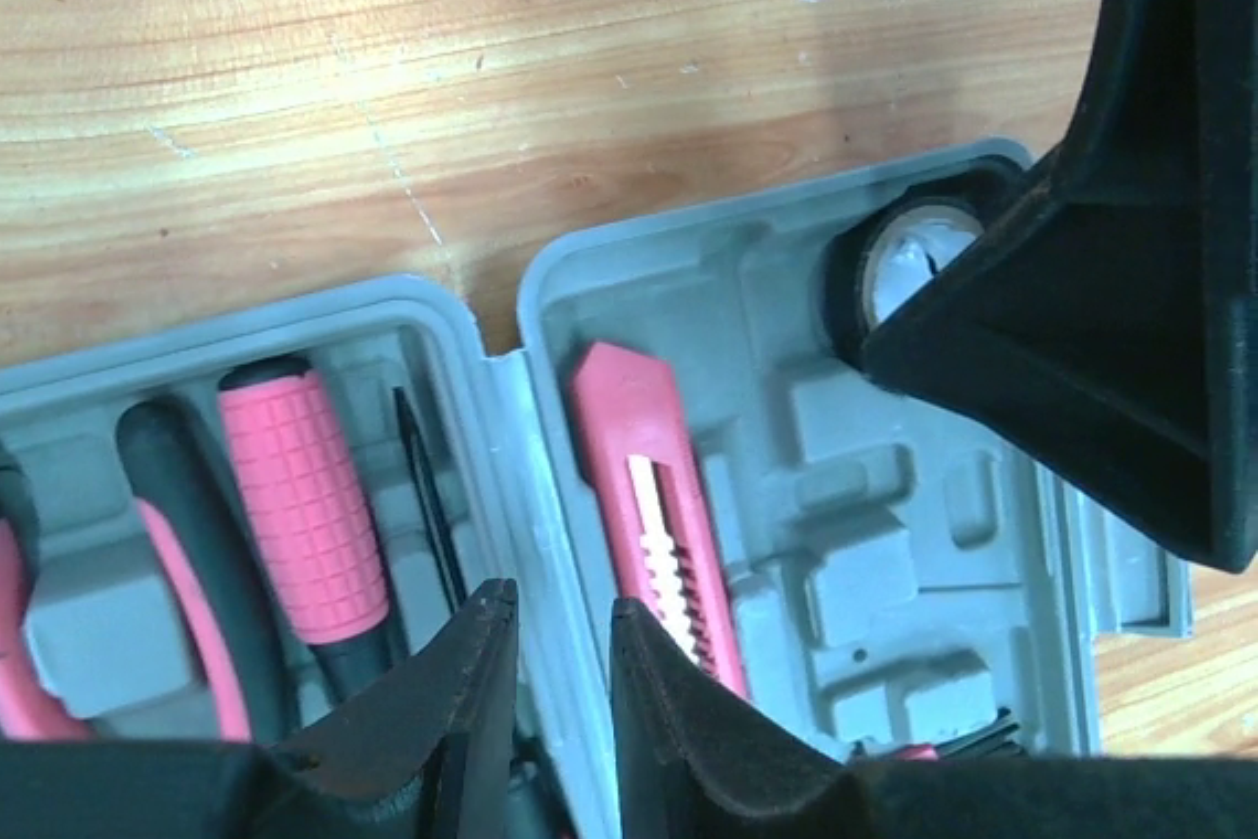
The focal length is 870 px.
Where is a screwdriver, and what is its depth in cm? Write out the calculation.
Position in the image: (290, 451)
Edges: (257, 544), (368, 507)
Span in the image = sqrt((368 - 257)^2 + (544 - 507)^2) = 117 px
Real span ≈ 2.2 cm
Distance from the camera = focal length * real span / span in the image = 870 * 2.2 / 117 = 16.4 cm
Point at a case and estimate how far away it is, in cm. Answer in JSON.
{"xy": [921, 583], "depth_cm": 21.4}
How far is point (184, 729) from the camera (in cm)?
17.9
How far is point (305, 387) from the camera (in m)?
0.163
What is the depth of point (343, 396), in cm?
17.8
